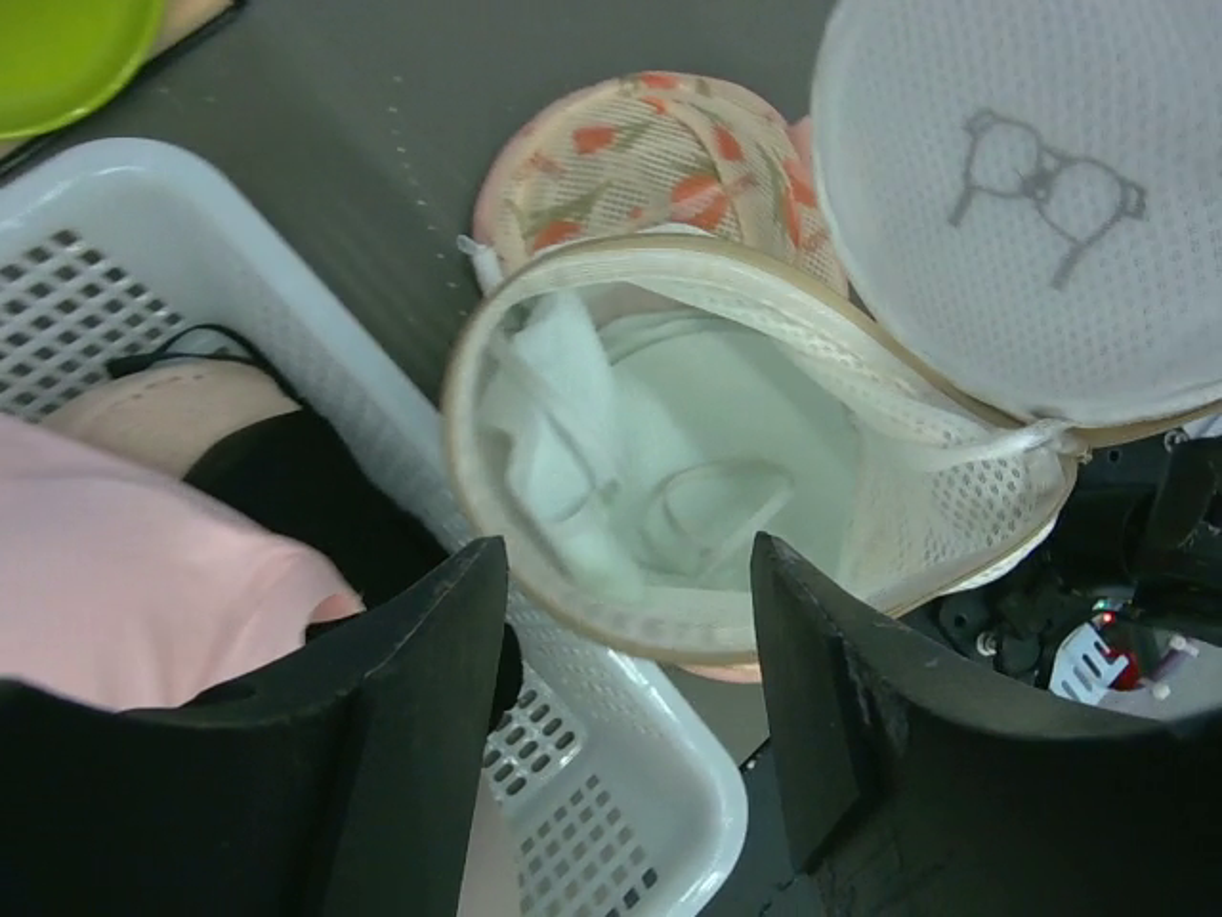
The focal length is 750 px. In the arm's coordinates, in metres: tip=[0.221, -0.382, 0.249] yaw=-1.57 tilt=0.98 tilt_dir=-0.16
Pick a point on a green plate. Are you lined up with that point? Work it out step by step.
Green plate: pixel (69, 52)
Going straight down, the gripper lands at: (579, 547)
Error right in the picture: about -0.203 m
Error up in the picture: about 0.211 m
Picture right, in the arm's axes = (cos(yaw), sin(yaw)) = (cos(-1.57), sin(-1.57)) = (0.001, -1.000)
Picture up, in the arm's axes = (-sin(yaw), cos(yaw)) = (1.000, 0.001)
Move = error right * picture right + error up * picture up = -0.203 * (0.001, -1.000) + 0.211 * (1.000, 0.001) = (0.211, 0.203) m
Goal = tip + move = (0.221, -0.382) + (0.211, 0.203) = (0.432, -0.179) m
Distance to move = sqrt(0.211^2 + 0.203^2) = 0.293 m
Lined up (within 0.02 m)? 0.293 >= 0.02, so no
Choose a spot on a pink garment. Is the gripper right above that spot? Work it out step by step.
Pink garment: pixel (146, 597)
Going straight down, the gripper lands at: (579, 547)
Error right in the picture: about -0.122 m
Error up in the picture: about -0.014 m
Picture right, in the arm's axes = (cos(yaw), sin(yaw)) = (cos(-1.57), sin(-1.57)) = (0.001, -1.000)
Picture up, in the arm's axes = (-sin(yaw), cos(yaw)) = (1.000, 0.001)
Move = error right * picture right + error up * picture up = -0.122 * (0.001, -1.000) + (-0.014) * (1.000, 0.001) = (-0.014, 0.122) m
Goal = tip + move = (0.221, -0.382) + (-0.014, 0.122) = (0.207, -0.260) m
Distance to move = sqrt((-0.014)^2 + 0.122^2) = 0.123 m
Lined up (within 0.02 m)? 0.123 >= 0.02, so no
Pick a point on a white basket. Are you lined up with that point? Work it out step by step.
White basket: pixel (128, 243)
Going straight down, the gripper lands at: (579, 547)
Error right in the picture: about -0.155 m
Error up in the picture: about 0.111 m
Picture right, in the arm's axes = (cos(yaw), sin(yaw)) = (cos(-1.57), sin(-1.57)) = (0.001, -1.000)
Picture up, in the arm's axes = (-sin(yaw), cos(yaw)) = (1.000, 0.001)
Move = error right * picture right + error up * picture up = -0.155 * (0.001, -1.000) + 0.111 * (1.000, 0.001) = (0.111, 0.155) m
Goal = tip + move = (0.221, -0.382) + (0.111, 0.155) = (0.332, -0.227) m
Distance to move = sqrt(0.111^2 + 0.155^2) = 0.191 m
Lined up (within 0.02 m)? 0.191 >= 0.02, so no
